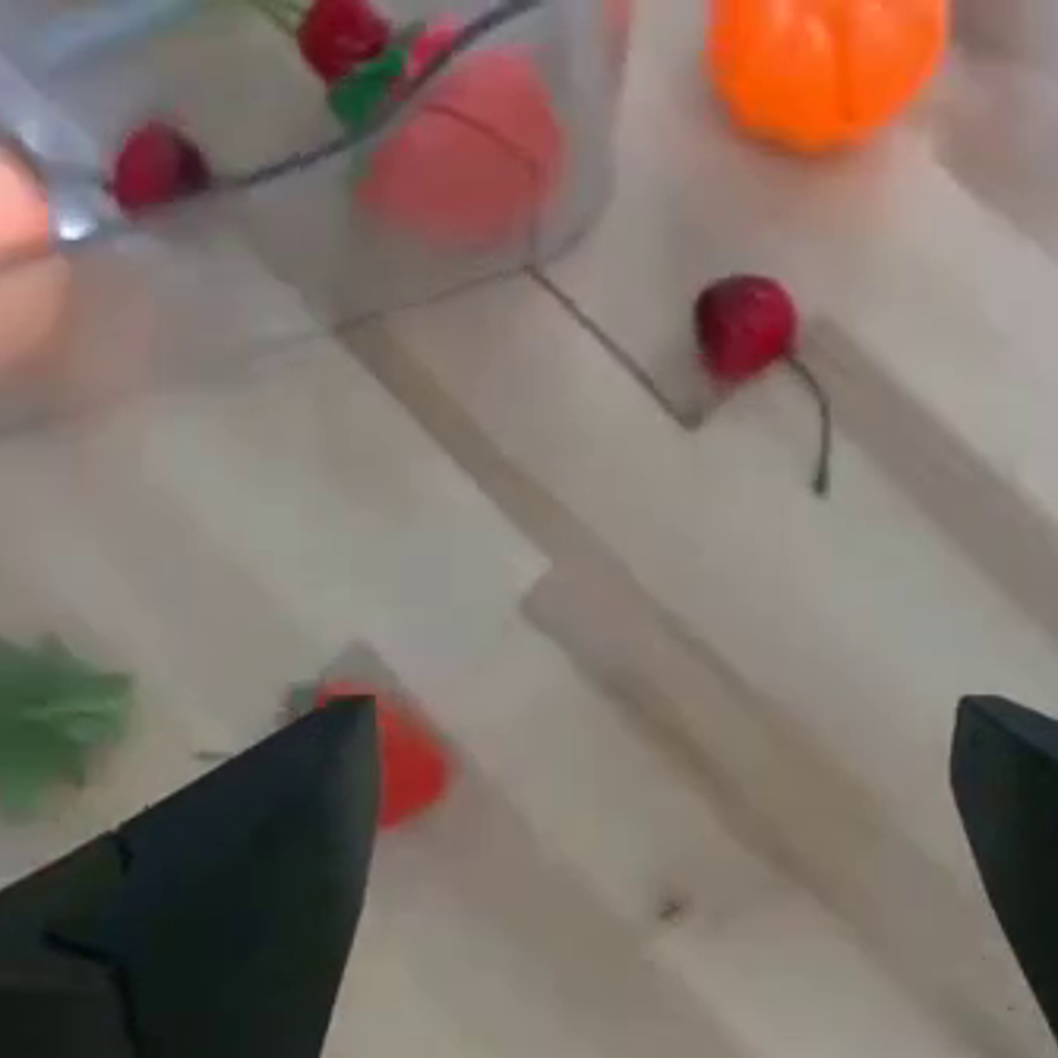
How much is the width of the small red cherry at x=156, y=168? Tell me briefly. The small red cherry at x=156, y=168: about 2.1 centimeters.
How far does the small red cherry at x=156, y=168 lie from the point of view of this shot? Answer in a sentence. It's about 23.4 centimeters away.
